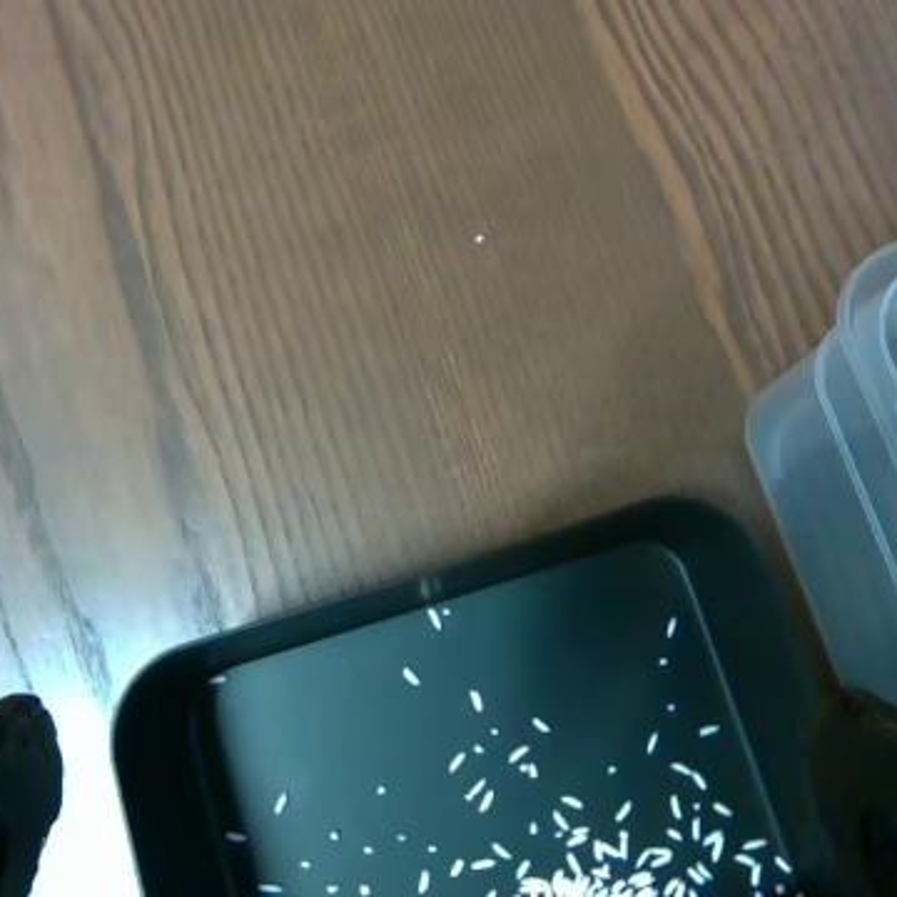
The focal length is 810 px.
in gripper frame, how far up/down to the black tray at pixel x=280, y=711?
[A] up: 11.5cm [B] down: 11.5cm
B
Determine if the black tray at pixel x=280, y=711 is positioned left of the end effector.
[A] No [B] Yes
B
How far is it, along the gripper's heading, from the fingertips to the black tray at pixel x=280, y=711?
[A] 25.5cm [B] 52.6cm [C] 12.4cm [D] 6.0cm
C
